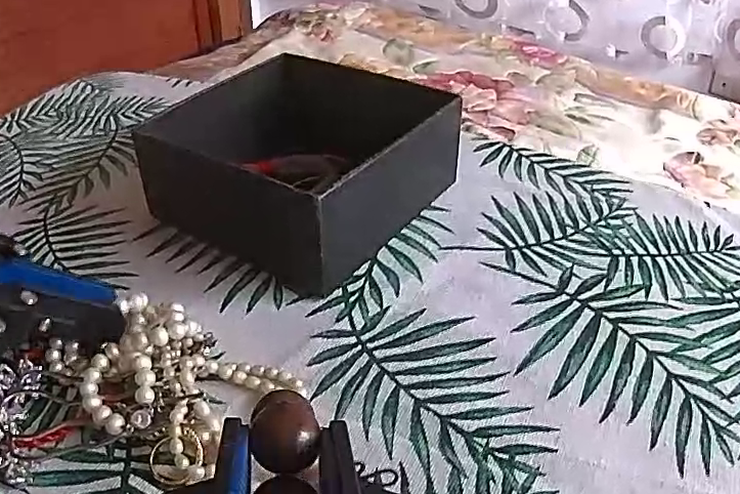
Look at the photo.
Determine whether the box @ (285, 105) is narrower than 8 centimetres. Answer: no
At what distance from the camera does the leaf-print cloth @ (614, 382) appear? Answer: It's 23.4 centimetres away.
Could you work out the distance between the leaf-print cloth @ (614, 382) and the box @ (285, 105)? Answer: I'd say 26.2 centimetres.
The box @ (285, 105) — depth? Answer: The camera is 39.5 centimetres from the box @ (285, 105).
